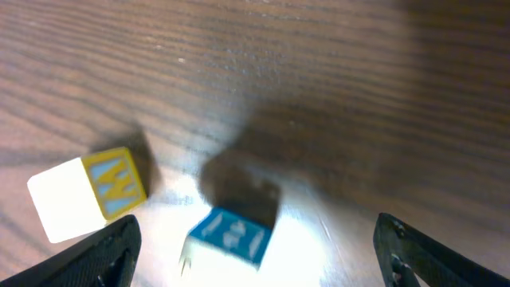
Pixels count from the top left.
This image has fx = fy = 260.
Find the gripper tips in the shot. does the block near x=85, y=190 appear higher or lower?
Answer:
The block near x=85, y=190 is higher in the shot.
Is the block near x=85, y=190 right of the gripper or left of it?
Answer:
Should be left.
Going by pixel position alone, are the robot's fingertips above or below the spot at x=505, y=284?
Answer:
The robot's fingertips appear above the spot at x=505, y=284 in the photo.
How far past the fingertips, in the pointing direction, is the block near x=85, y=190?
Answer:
Still 15 mm.
